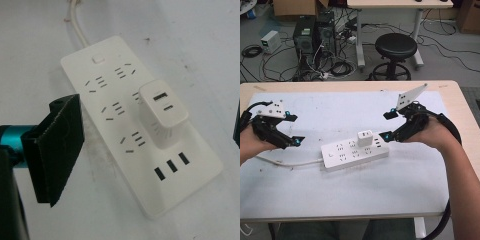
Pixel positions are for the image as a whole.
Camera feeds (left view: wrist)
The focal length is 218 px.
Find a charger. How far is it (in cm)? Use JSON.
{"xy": [163, 113], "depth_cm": 19.5}
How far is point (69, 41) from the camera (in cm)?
32.7
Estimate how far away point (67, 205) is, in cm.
21.6
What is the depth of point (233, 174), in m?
0.231
